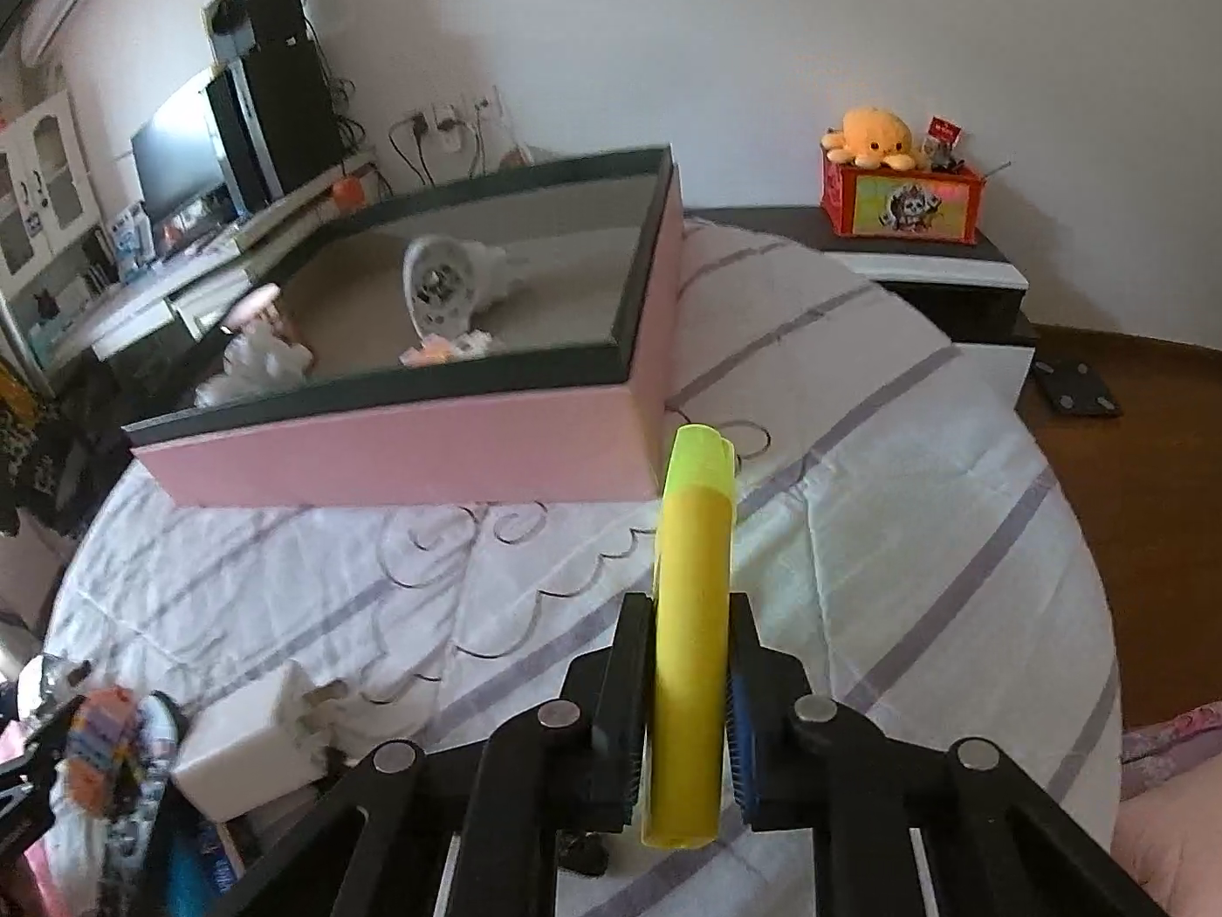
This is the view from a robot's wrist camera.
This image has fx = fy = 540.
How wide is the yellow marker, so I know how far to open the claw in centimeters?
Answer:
1.3 centimeters
